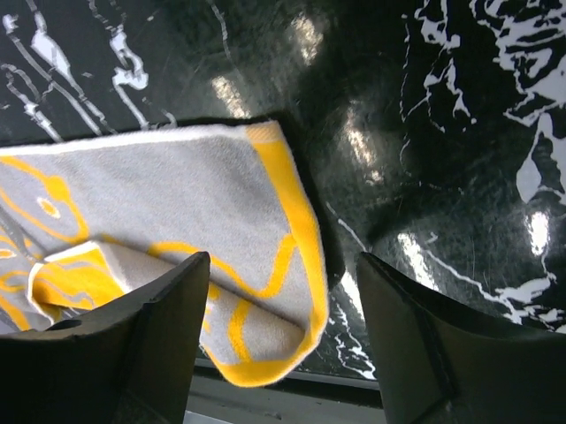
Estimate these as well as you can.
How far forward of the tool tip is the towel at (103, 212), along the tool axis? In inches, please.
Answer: 2.3
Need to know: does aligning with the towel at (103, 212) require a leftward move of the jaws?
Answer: Yes
